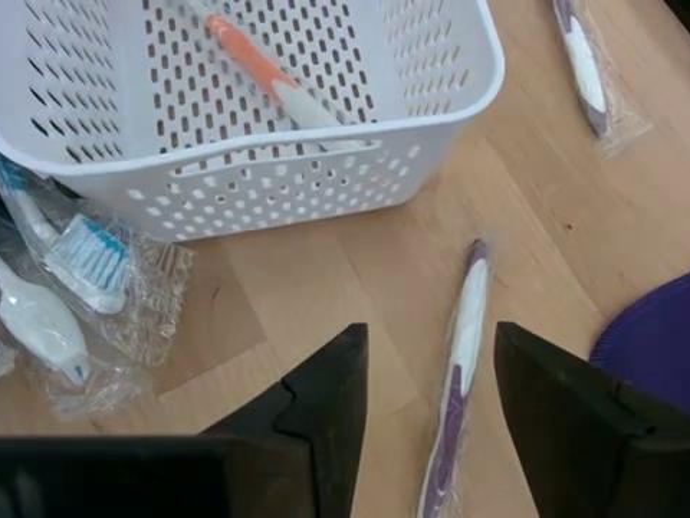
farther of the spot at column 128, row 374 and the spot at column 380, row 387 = The spot at column 380, row 387.
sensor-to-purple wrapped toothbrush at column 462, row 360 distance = 8 inches.
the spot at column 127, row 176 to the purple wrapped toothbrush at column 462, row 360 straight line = 6 inches.
